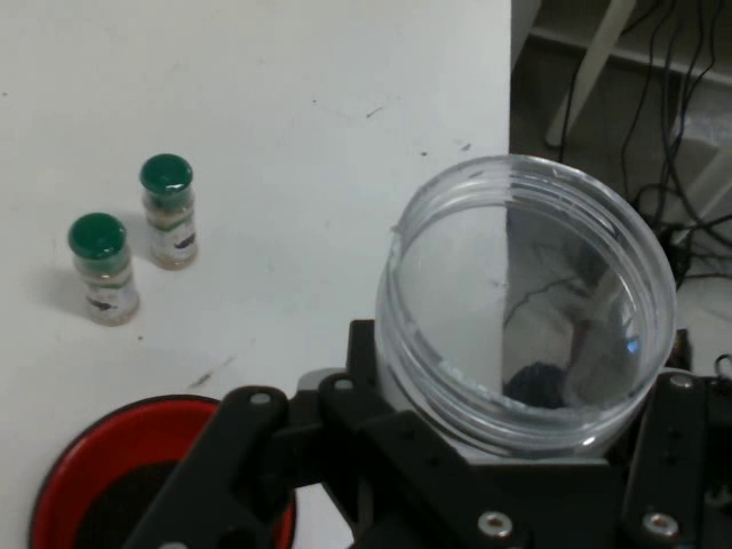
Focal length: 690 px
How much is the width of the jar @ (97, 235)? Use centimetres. roughly 3.3 centimetres
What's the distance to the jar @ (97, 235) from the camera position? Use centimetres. 46.4 centimetres or so.
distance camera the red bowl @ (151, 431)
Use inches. The red bowl @ (151, 431) sits about 18.2 inches away.
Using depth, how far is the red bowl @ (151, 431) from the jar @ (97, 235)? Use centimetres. ~13.6 centimetres
